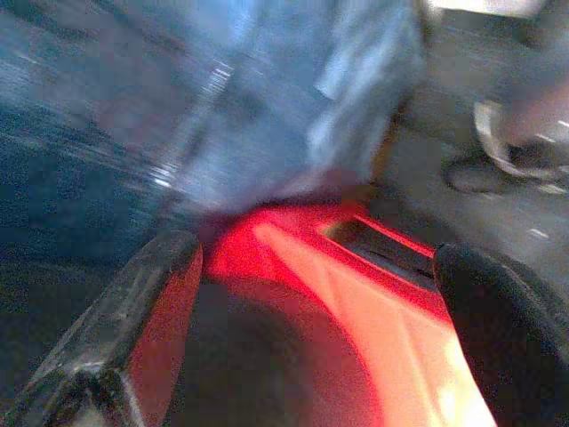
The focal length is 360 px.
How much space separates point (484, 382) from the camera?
0.078 m

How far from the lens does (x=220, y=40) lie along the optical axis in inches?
9.06

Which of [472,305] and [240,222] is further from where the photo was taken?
[240,222]

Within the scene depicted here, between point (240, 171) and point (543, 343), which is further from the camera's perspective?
point (240, 171)

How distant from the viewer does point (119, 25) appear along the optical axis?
0.589 ft

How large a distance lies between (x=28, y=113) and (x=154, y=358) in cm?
16.1

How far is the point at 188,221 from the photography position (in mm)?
286

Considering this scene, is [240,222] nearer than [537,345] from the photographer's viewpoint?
No

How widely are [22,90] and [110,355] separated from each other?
0.161 m

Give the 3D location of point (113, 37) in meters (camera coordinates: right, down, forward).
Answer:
(-0.087, -0.088, 0.180)

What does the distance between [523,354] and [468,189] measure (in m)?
0.646

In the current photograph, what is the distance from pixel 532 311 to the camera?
0.066m

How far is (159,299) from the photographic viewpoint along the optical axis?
0.222ft

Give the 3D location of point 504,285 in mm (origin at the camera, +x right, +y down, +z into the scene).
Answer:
(44, 15, 73)

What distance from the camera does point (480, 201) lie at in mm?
650

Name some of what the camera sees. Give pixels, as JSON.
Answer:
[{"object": "red stool", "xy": [356, 293]}]

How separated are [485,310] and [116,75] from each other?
0.651 feet

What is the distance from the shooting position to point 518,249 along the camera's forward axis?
24.44 inches
